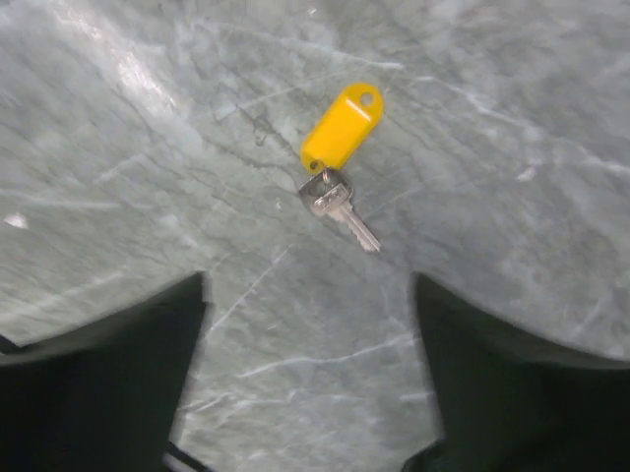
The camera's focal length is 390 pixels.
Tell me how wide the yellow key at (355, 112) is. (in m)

0.021 meters

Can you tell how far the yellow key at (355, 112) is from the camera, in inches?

7.0 inches

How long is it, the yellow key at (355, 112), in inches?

1.9 inches

